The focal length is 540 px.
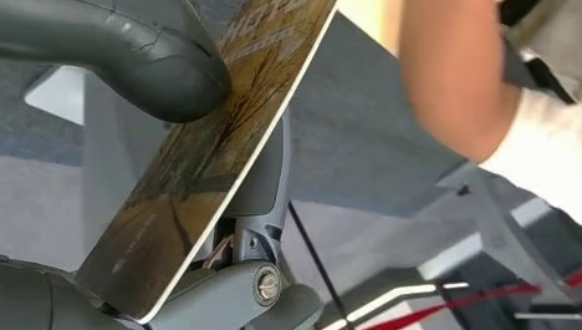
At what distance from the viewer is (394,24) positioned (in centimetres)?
47.9

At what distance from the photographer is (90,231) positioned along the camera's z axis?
45.33 inches

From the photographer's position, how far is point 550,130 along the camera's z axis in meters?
0.548

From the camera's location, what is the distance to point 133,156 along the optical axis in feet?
3.895
